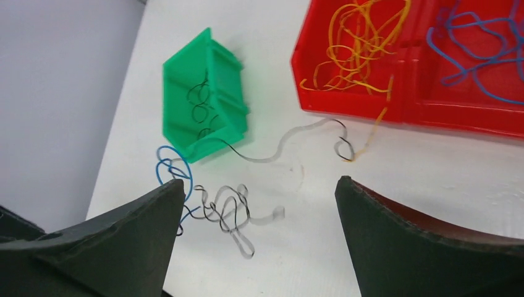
<question>How far is the two-part red bin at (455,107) from my fingertips?
A. 1.7 inches
B. 7.4 inches
C. 3.6 inches</question>
<answer>B.</answer>
